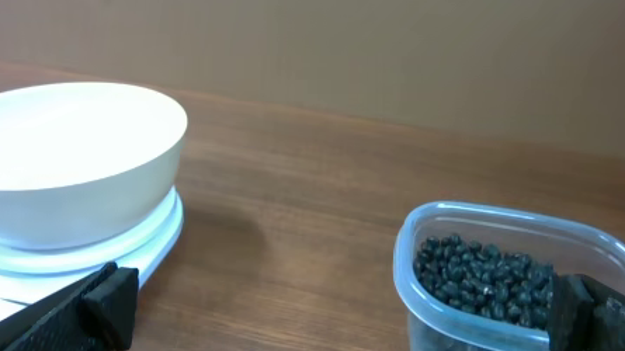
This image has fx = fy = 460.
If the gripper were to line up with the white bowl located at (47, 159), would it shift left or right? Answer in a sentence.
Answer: To line up with the white bowl located at (47, 159), the gripper must shift left.
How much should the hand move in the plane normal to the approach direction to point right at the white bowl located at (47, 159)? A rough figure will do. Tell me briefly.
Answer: Move 10in left and 4in down.
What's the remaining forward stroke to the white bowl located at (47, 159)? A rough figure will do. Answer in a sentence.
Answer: Ignoring sideways offset, the white bowl located at (47, 159) is ahead of the fingertips along the approach axis by 10in.
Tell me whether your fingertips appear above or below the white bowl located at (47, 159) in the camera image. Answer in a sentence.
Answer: The fingertips appear below the white bowl located at (47, 159) in the camera image.
